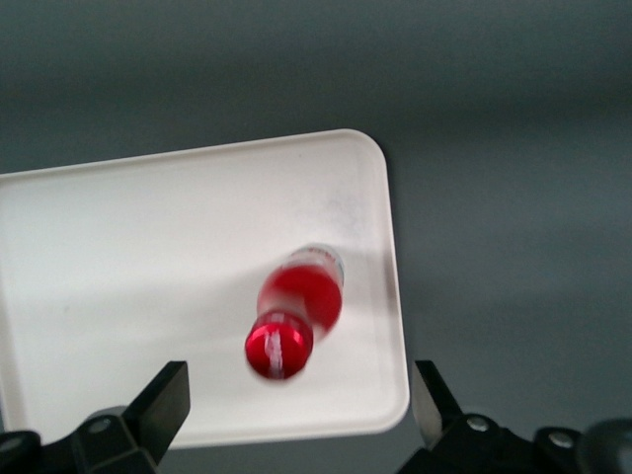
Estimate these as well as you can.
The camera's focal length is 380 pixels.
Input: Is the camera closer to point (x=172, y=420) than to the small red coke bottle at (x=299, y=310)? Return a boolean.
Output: True
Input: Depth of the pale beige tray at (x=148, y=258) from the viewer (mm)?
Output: 345 mm
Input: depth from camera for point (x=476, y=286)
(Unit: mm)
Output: 332 mm
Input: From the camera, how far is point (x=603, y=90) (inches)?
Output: 12.3 in
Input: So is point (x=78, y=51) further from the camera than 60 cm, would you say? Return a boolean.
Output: False
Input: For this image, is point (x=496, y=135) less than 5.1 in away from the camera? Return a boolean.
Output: False
